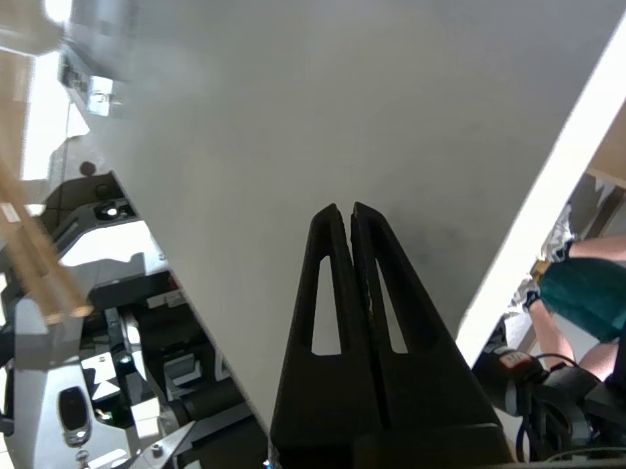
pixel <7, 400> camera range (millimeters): 658
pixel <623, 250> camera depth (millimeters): 1566
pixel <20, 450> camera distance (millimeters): 682
